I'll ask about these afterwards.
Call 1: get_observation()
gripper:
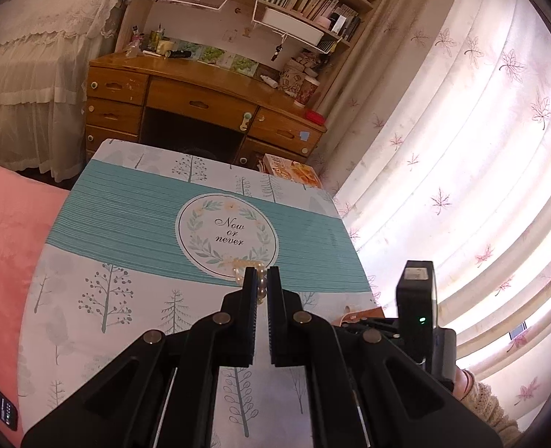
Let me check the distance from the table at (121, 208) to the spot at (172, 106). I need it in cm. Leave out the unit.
70.0
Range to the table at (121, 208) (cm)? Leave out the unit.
34.0
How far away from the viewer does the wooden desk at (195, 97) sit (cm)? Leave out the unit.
81.2
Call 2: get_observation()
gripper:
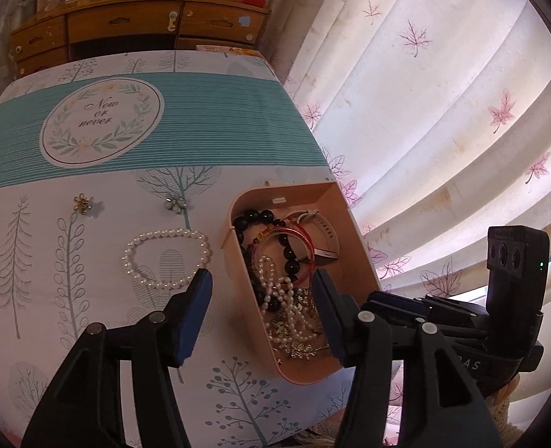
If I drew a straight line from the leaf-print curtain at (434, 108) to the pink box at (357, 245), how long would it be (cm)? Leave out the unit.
28.9
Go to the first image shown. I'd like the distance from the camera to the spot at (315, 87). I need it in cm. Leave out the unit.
103.1
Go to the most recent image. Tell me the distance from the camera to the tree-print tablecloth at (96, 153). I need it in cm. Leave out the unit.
19.9
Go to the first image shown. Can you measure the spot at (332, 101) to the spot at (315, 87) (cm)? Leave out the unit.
11.4
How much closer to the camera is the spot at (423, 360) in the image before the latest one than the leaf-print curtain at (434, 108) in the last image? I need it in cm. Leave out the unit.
15.5
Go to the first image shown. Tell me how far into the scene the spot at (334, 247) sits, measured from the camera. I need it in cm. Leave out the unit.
54.2
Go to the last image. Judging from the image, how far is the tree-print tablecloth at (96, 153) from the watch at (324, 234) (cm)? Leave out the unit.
29.7
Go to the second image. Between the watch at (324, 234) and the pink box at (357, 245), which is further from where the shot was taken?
watch
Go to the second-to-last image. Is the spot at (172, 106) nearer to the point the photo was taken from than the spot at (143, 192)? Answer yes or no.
no
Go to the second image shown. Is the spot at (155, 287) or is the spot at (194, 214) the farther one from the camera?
spot at (194, 214)
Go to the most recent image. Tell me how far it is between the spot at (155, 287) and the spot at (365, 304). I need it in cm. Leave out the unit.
17.6
